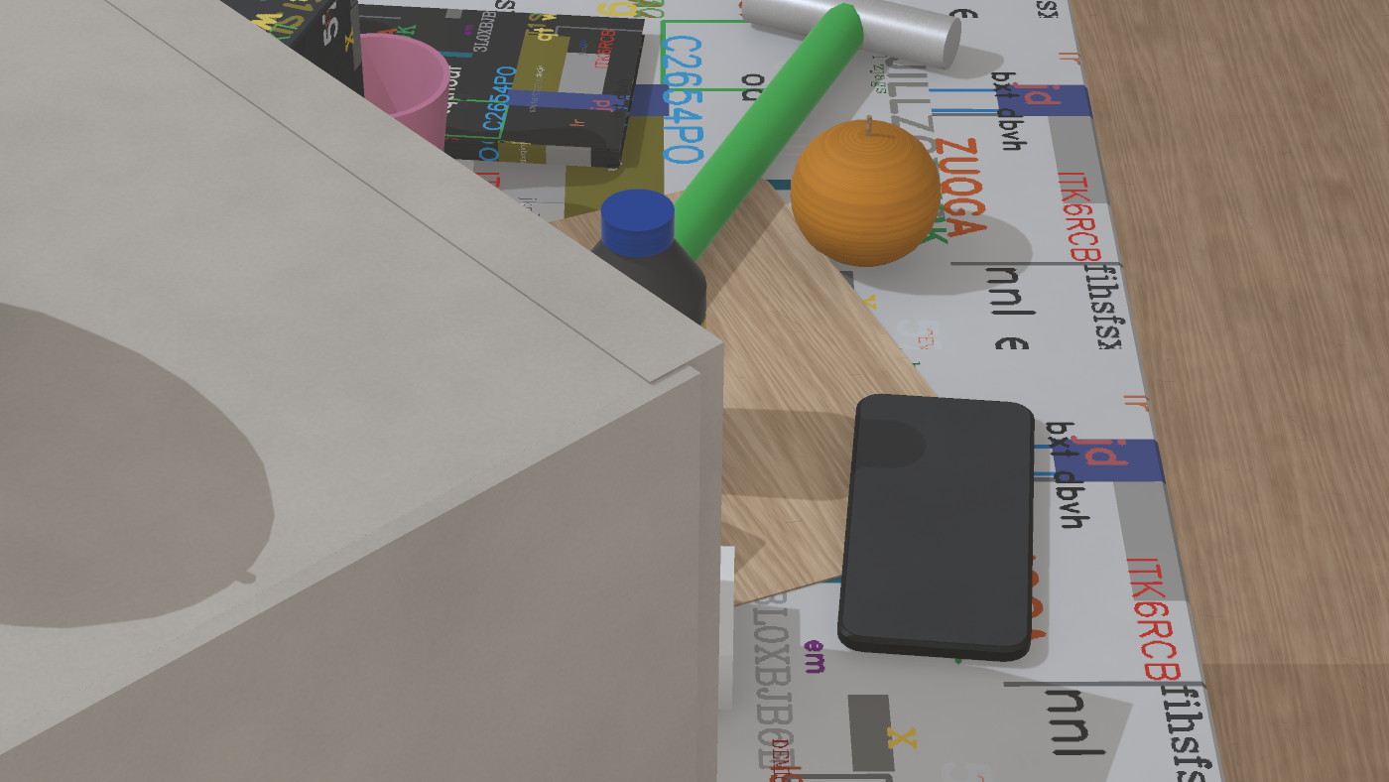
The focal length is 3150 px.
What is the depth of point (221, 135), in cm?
61.3
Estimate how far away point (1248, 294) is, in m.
2.593
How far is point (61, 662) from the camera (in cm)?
49.5
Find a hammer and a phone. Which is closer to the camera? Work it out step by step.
Hammer: pixel (802, 93), depth ≈ 153.6 cm
Phone: pixel (940, 529), depth ≈ 130.2 cm
Compare the depths: 130.2 < 153.6
Closer to the camera: phone
